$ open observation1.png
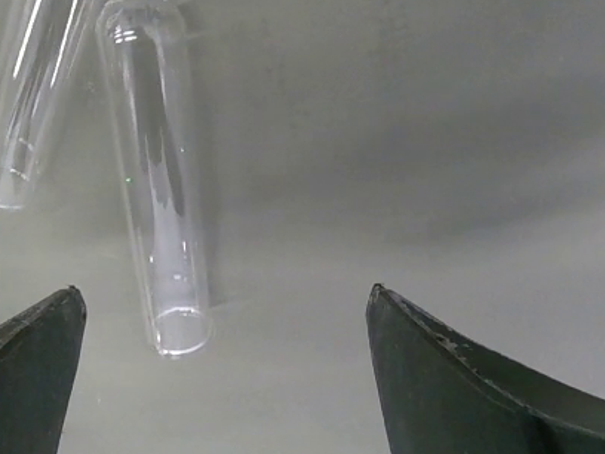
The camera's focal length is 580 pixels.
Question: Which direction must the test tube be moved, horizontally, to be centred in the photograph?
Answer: right

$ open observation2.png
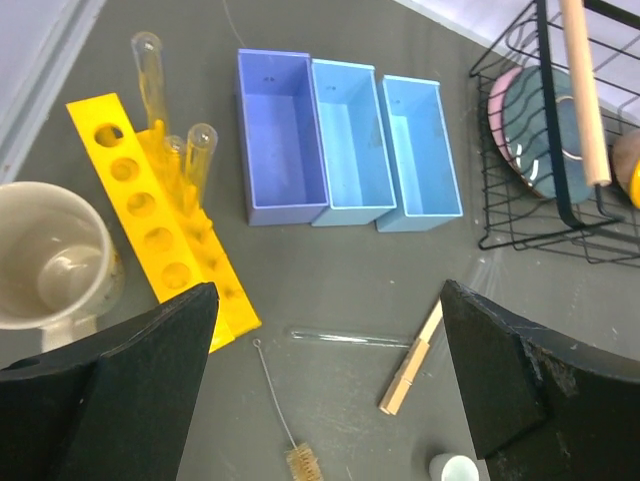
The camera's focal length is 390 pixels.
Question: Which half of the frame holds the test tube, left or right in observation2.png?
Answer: left

